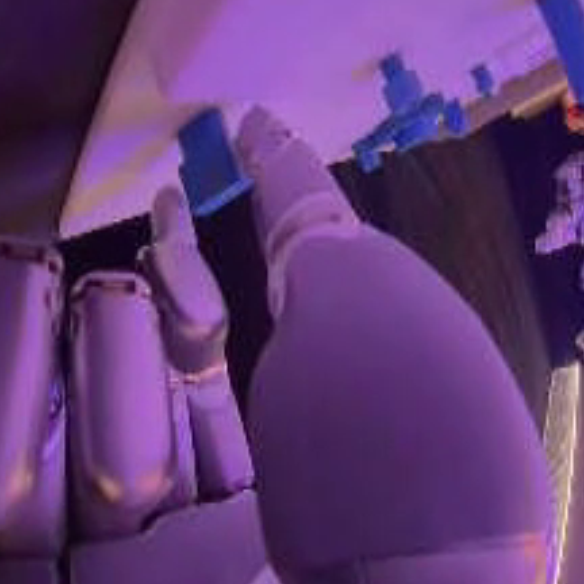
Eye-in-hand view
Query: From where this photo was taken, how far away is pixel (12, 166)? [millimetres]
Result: about 91 millimetres
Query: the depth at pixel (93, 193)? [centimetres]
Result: about 13.2 centimetres
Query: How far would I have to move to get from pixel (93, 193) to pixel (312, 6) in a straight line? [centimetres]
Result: about 10.8 centimetres
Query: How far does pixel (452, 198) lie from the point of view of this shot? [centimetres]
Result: about 147.6 centimetres
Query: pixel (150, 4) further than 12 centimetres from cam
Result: no
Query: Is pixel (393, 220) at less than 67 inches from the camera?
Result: yes
